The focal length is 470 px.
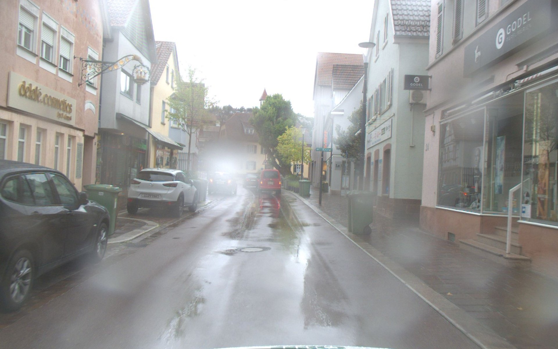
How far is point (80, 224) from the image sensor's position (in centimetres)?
683

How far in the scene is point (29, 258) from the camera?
5133mm

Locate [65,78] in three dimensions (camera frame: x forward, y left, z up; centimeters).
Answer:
(1787, 829, 339)

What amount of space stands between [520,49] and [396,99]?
9.34 metres

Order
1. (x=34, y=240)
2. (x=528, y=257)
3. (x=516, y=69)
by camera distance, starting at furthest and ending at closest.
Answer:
(x=516, y=69) → (x=528, y=257) → (x=34, y=240)

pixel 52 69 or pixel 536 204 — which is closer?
pixel 536 204

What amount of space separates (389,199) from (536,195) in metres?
10.5

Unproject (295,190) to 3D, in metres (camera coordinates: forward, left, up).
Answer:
(40.78, -1.04, -1.52)

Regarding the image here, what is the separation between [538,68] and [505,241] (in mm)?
2970

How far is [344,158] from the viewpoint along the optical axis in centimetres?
3778

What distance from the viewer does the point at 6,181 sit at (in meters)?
5.06

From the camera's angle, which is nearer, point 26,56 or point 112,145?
point 26,56

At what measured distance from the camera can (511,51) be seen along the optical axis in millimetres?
8784

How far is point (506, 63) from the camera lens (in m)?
9.03

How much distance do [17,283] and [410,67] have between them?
1528 cm

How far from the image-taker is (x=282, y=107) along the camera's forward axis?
55.4m

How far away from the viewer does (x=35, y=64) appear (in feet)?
50.8

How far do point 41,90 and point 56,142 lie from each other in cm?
225

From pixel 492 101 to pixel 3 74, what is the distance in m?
13.1

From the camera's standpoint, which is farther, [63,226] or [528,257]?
[528,257]

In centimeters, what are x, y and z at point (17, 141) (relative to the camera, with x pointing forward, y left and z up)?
(1445, 821, 88)

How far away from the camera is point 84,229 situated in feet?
22.4

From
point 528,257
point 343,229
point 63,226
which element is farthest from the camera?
point 343,229
